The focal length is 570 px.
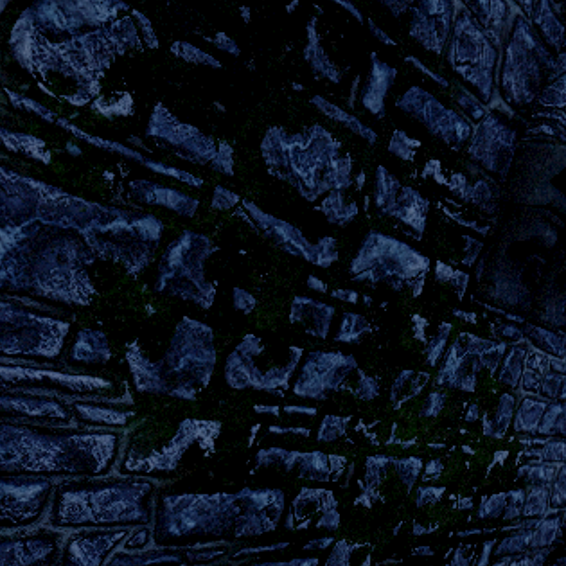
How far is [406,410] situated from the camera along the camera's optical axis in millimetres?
4574

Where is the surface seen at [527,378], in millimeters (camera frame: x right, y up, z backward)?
(2518, -987, -5520)

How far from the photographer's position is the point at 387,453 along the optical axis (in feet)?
14.9

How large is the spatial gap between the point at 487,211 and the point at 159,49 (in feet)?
9.32

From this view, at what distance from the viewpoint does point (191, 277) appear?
10.9 ft

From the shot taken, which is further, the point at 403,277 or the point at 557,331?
the point at 557,331

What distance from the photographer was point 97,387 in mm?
3160

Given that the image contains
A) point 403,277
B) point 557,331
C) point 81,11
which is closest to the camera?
point 81,11

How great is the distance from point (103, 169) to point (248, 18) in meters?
1.11

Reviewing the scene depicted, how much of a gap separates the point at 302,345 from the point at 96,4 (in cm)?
216

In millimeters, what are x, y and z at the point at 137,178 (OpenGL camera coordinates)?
(-690, 499, -3063)

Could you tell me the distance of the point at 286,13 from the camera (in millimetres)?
3317

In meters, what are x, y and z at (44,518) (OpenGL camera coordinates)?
(-1.22, -1.25, -3.14)

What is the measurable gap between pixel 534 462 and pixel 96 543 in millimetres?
4735

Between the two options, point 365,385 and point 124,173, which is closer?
point 124,173

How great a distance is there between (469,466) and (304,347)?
2572mm

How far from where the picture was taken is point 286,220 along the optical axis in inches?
141

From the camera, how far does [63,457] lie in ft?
10.3

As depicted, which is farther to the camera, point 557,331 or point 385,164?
point 557,331

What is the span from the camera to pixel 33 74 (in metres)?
2.75

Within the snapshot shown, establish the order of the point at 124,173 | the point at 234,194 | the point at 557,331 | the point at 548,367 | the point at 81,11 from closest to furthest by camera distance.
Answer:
the point at 81,11, the point at 124,173, the point at 234,194, the point at 557,331, the point at 548,367

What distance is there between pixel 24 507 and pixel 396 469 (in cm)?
279

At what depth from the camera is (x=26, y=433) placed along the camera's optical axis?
3015 mm
